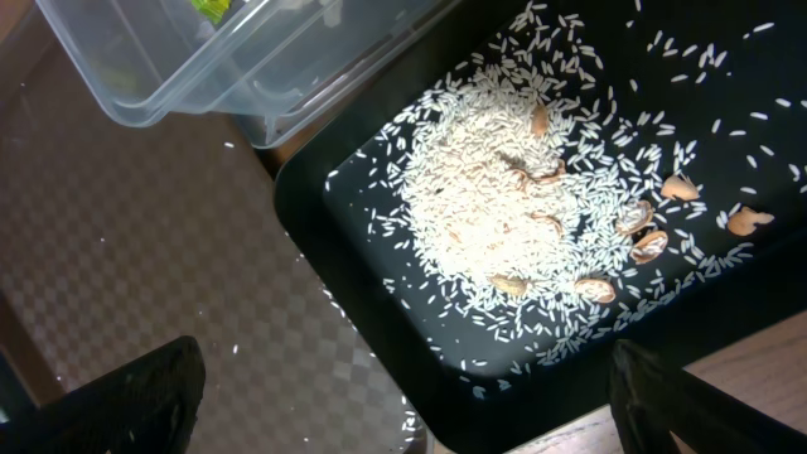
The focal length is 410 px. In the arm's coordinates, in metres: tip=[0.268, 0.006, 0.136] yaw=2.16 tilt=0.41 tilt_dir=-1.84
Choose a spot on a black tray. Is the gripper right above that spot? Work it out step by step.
Black tray: at (726, 308)
Spot straight below the gripper: (469, 257)
Gap right in the picture ≈ 0.120 m
Gap up in the picture ≈ -0.014 m
Picture right, in the arm's axes = (cos(yaw), sin(yaw)) = (cos(2.16), sin(2.16)) = (-0.556, 0.831)
Picture up, in the arm's axes = (-sin(yaw), cos(yaw)) = (-0.831, -0.556)
Move = gap right × picture right + gap up × picture up = 0.120 × (-0.556, 0.831) + (-0.014) × (-0.831, -0.556) = (-0.055, 0.108) m
Target = tip + move = (0.268, 0.006) + (-0.055, 0.108) = (0.213, 0.114) m
Distance to move = √((-0.055)² + 0.108²) = 0.121 m
Lined up (within 0.02 m)? 0.121 ≥ 0.02, so no
